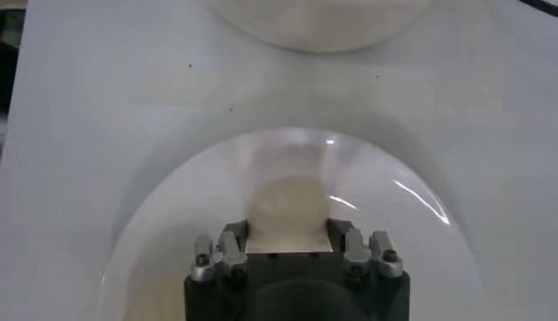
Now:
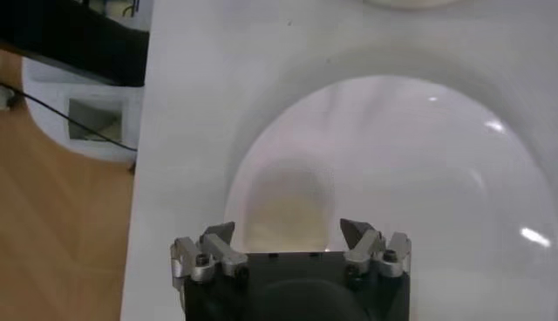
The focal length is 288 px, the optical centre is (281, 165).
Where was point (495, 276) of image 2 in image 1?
out of view
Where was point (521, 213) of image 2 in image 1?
[442, 269]
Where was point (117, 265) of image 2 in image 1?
out of view
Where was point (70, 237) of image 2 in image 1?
out of view
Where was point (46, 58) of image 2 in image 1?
out of view
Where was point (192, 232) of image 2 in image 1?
[65, 320]
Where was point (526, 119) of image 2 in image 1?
[440, 166]
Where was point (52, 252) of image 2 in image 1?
out of view
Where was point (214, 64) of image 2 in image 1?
[101, 112]
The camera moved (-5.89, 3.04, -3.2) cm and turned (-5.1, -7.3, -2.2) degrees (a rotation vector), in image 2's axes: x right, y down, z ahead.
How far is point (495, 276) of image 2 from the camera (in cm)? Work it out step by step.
In image 1: out of view, so can't triangulate
Depth by eye: about 27.5 cm
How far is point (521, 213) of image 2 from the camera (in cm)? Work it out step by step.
In image 1: (442, 269)
Lens distortion: small
Without the rotation = (442, 269) rotated by (5.1, 7.3, 2.2) degrees = (484, 255)
Shift in y = 255 - 213 = 42 px
Pixels from centre = 255 - 165 = 90 px
Depth = (focal length * move down - pixels from centre * move ahead) / shift = (288 * 3.04 - 90 * (-3.2)) / 42 = (875.52 - (-288)) / 42 = 1163.52 / 42 = 27.7 cm
